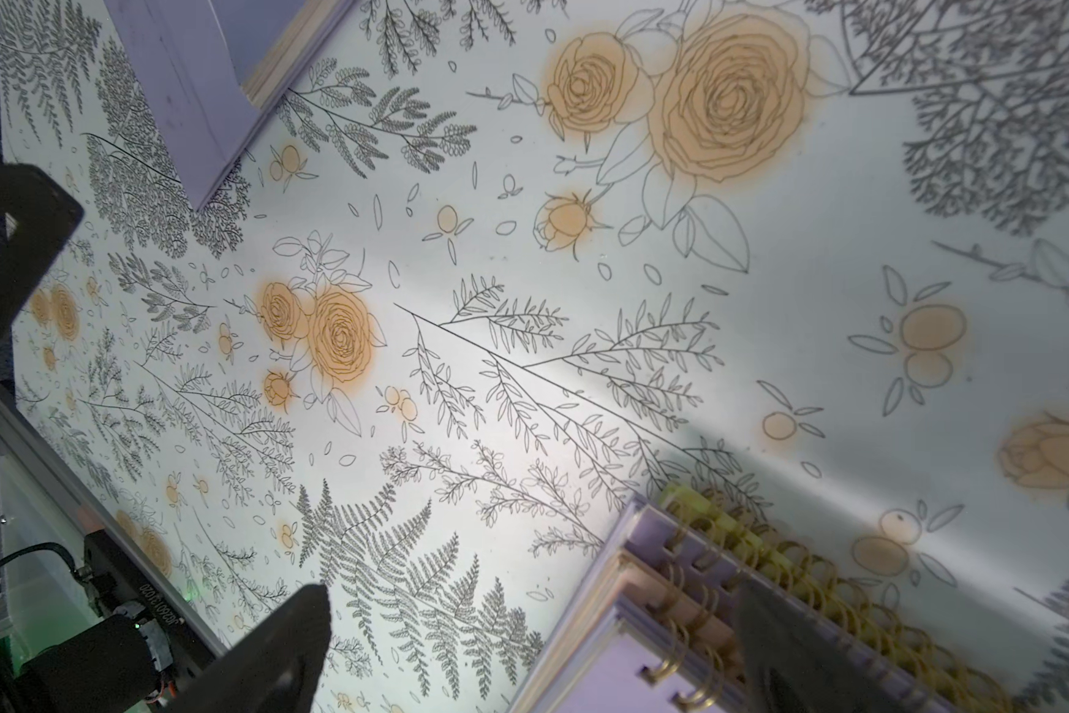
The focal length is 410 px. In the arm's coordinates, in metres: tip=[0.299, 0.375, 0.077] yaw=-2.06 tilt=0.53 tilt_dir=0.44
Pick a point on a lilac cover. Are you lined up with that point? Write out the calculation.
Lilac cover: pixel (169, 32)
Where the gripper would land: (599, 493)
Error right in the picture ≈ -0.221 m
Error up in the picture ≈ 0.187 m
Picture right, in the arm's axes = (cos(yaw), sin(yaw)) = (cos(-2.06), sin(-2.06)) = (-0.470, -0.883)
Picture up, in the arm's axes = (-sin(yaw), cos(yaw)) = (0.883, -0.470)
Move = error right · picture right + error up · picture up = -0.221 · (-0.470, -0.883) + 0.187 · (0.883, -0.470) = (0.269, 0.107) m
Goal = tip + move = (0.299, 0.375) + (0.269, 0.107) = (0.568, 0.482) m
Distance to move = √(0.269² + 0.107²) = 0.289 m
Lined up (within 0.02 m)? 0.289 ≥ 0.02, so no
